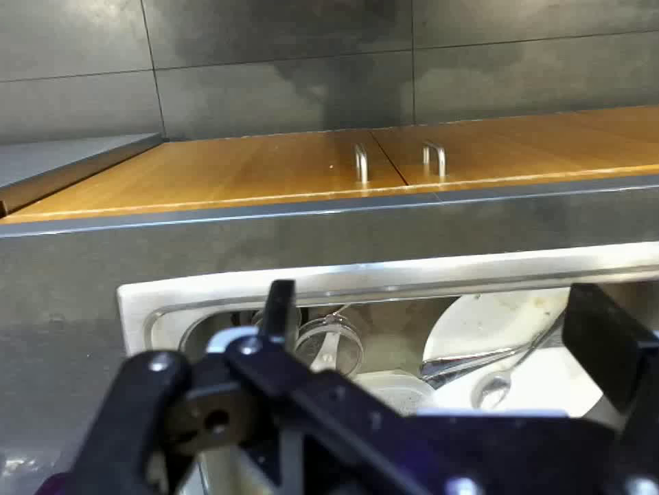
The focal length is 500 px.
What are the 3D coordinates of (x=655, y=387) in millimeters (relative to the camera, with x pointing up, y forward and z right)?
(-26, 93, 61)

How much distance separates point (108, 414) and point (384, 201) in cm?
33.9

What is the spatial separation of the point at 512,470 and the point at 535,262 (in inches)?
14.18

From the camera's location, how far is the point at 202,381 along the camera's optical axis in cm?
11.1

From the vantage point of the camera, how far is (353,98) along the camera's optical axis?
1211 millimetres

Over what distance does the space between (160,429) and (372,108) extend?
1.19 metres

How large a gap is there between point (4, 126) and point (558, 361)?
4.279 feet

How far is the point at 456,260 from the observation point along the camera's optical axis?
41.3 centimetres

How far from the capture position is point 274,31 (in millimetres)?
1167

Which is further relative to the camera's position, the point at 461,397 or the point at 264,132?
the point at 264,132

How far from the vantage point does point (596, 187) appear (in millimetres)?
402

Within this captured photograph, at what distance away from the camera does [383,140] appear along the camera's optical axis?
940 mm

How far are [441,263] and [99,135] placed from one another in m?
1.09

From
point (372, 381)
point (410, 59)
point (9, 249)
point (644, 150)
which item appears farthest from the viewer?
point (410, 59)

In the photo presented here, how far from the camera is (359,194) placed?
534 millimetres

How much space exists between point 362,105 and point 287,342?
114.9 centimetres

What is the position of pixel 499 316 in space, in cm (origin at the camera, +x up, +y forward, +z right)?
(-7.8, 56.4, 19.2)

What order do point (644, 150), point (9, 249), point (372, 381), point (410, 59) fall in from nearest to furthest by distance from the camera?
point (9, 249), point (372, 381), point (644, 150), point (410, 59)

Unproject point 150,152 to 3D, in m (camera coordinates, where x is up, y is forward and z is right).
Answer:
(0.198, 1.059, -0.372)

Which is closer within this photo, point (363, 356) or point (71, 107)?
point (363, 356)

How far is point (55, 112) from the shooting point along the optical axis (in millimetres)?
1222

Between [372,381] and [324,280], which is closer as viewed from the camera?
[324,280]

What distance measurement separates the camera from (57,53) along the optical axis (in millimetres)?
1182
